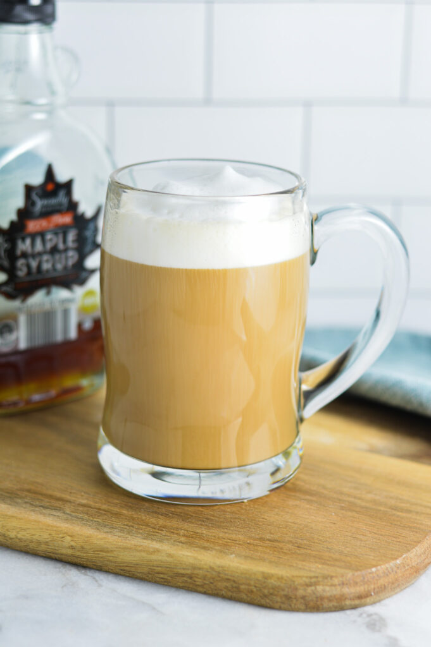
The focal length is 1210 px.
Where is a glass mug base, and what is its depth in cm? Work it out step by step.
Location: (199, 478)
Endpoints: (107, 476), (290, 478)
Span in pixels = √((290 − 107)² + (478 − 476)²) = 183 px
Actual span ≈ 7.2 cm
Distance from the camera = focal length × actual span / span in pixels = 1210 × 7.2 / 183 = 47.6 cm
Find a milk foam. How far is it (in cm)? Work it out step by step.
Location: (207, 223)
Endpoints: (104, 227), (307, 221)
Span in pixels = √((307 − 104)² + (227 − 221)²) = 203 px
Actual span ≈ 7.6 cm
Distance from the camera = focal length × actual span / span in pixels = 1210 × 7.6 / 203 = 45.3 cm
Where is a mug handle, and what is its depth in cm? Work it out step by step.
Location: (382, 315)
Endpoints: (308, 416), (378, 212)
Span in pixels = √((378 − 308)² + (416 − 212)²) = 216 px
Actual span ≈ 8.7 cm
Distance from the camera = focal length × actual span / span in pixels = 1210 × 8.7 / 216 = 48.7 cm
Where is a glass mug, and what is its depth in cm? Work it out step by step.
Location: (220, 328)
Endpoints: (184, 501), (254, 165)
Span in pixels = √((254 − 184)² + (501 − 165)²) = 343 px
Actual span ≈ 13.3 cm
Distance from the camera = focal length × actual span / span in pixels = 1210 × 13.3 / 343 = 46.9 cm
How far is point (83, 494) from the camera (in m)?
0.475
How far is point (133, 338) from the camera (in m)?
0.467
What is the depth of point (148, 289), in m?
0.455
